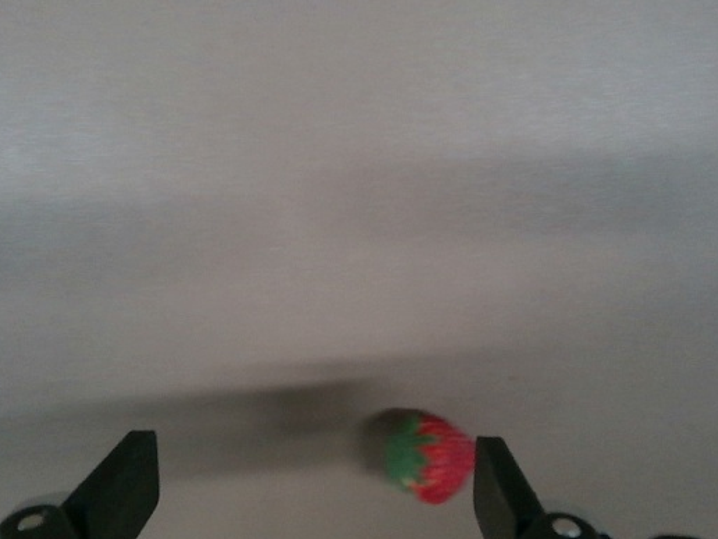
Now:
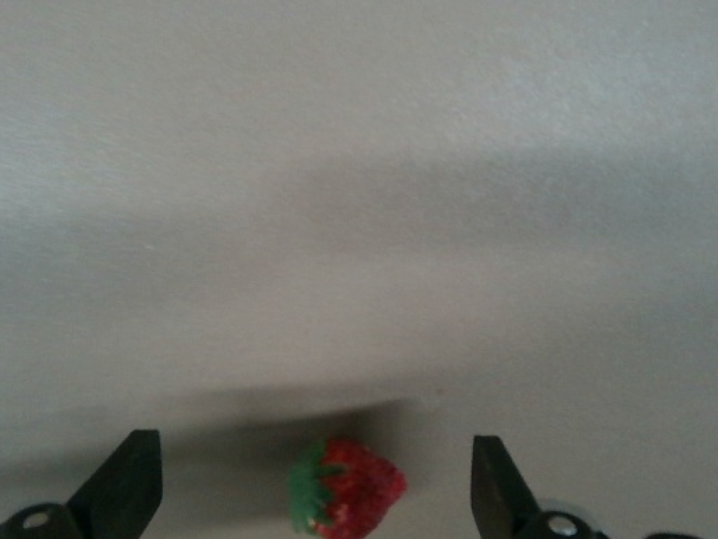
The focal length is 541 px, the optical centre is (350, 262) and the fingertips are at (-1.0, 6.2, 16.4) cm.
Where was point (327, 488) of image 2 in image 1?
[422, 454]
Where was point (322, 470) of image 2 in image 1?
[417, 439]
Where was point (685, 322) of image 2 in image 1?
[703, 312]
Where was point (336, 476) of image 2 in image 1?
[427, 444]
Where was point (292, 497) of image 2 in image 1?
[391, 459]
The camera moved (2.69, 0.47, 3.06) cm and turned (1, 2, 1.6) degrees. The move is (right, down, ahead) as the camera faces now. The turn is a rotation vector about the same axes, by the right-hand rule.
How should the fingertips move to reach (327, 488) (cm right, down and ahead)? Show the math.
In image 1: (422, 454)
Lens distortion: small
Without the rotation = (422, 454) rotated by (-1, -2, -1.6) degrees = (409, 462)
Disparity in x = 409 - 327 = 82 px
Pixels from centre = 409 - 350 = 59 px
Depth = (focal length * move right - pixels from centre * move ahead) / disparity = (541 * 2.69 - 59 * 3.06) / 82 = (1455.29 - 180.54) / 82 = 1274.75 / 82 = 15.5 cm
Right of the camera = (x - centre x) * depth / focal length = (327 - 350) * 15.5 / 541 = -0.7 cm
Down from the camera = (y - centre y) * depth / focal length = (488 - 262) * 15.5 / 541 = 6.5 cm
From the fingertips = (right, down, depth) - fingertips = (-0.7, 6.5, 15.5) - (-1.0, 6.2, 16.4) = (0.3, 0.3, -0.9) cm
Is that point where the fingertips would close? yes
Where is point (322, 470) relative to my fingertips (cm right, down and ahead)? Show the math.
In image 1: (417, 439)
Lens distortion: small
Without the rotation = (417, 439) rotated by (-1, -2, -1.6) degrees = (403, 447)
Disparity in x = 403 - 322 = 81 px
Pixels from centre = 403 - 350 = 53 px
Depth = (focal length * move right - pixels from centre * move ahead) / disparity = (541 * 2.69 - 53 * 3.06) / 81 = (1455.29 - 162.18) / 81 = 1293.11 / 81 = 16.0 cm
Right of the camera = (x - centre x) * depth / focal length = (322 - 350) * 16.0 / 541 = -0.8 cm
Down from the camera = (y - centre y) * depth / focal length = (470 - 262) * 16.0 / 541 = 6.2 cm
From the fingertips = (right, down, depth) - fingertips = (-0.8, 6.2, 16.0) - (-1.0, 6.2, 16.4) = (0.2, 0.0, -0.4) cm
Is that point where the fingertips would close? yes
